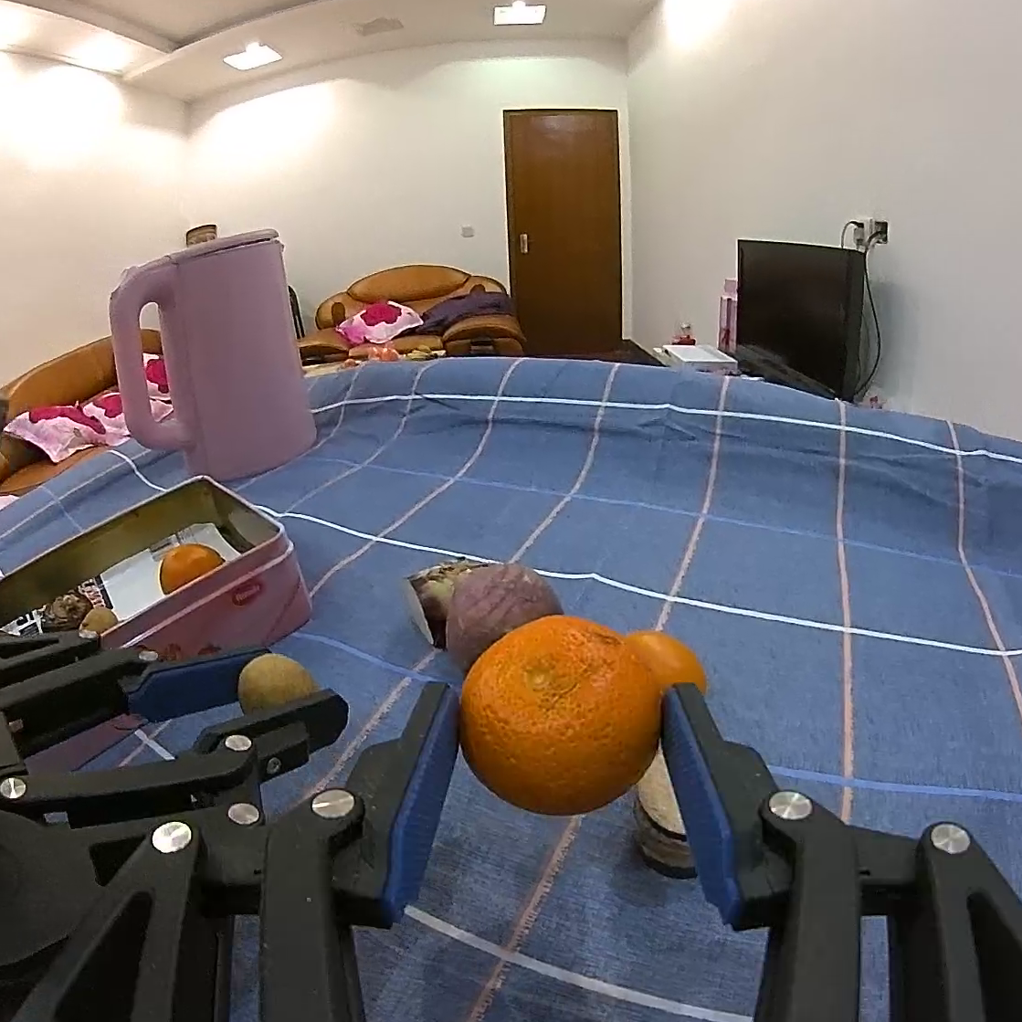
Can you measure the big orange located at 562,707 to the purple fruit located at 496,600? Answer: I get 10.0cm.
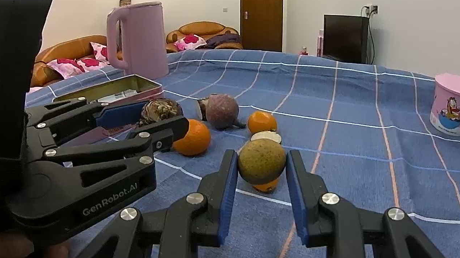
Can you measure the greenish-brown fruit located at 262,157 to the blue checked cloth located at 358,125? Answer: I get 25.9cm.
